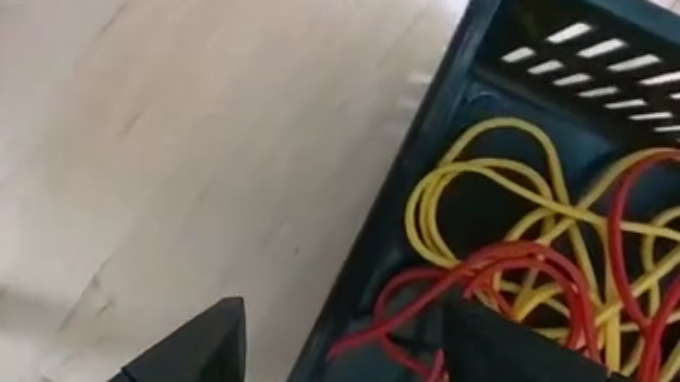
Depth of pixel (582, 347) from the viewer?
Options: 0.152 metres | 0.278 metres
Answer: 0.152 metres
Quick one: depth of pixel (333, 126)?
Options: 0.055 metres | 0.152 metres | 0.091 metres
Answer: 0.152 metres
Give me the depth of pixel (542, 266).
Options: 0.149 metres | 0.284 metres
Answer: 0.149 metres
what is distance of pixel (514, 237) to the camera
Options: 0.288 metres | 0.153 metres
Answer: 0.153 metres
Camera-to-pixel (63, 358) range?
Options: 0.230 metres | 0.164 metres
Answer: 0.164 metres
